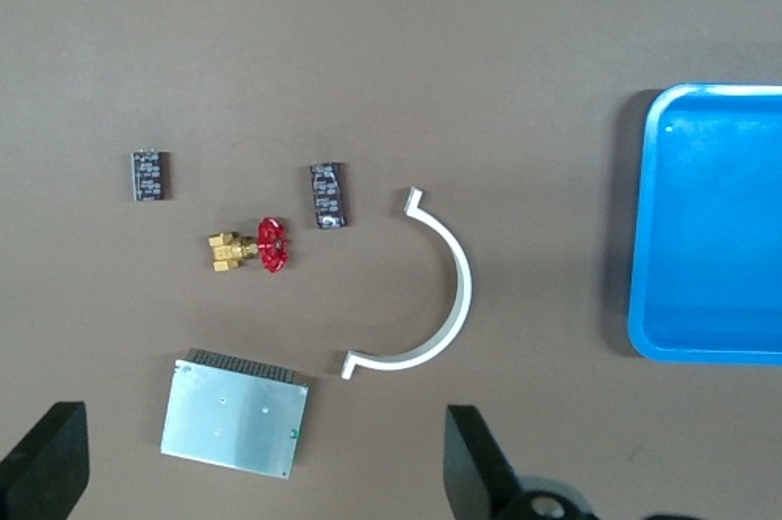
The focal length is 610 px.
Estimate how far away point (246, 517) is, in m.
0.632
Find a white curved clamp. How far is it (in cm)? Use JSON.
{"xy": [433, 346], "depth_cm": 58.7}
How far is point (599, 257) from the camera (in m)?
0.596
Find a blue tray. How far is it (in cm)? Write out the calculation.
Location: (715, 288)
Endpoints: (714, 85), (714, 362)
Span in pixels = 362 - 85 = 277 px
Real span: about 26.1 cm
Distance = focal length * real span / span in pixels = 610 * 26.1 / 277 = 57.5 cm
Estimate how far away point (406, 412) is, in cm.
61.7
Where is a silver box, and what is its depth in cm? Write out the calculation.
Location: (234, 409)
Endpoints: (170, 399), (300, 426)
Span in pixels = sqrt((300 - 170)^2 + (426 - 399)^2) = 133 px
Real span: about 12.8 cm
Distance = focal length * real span / span in pixels = 610 * 12.8 / 133 = 58.7 cm
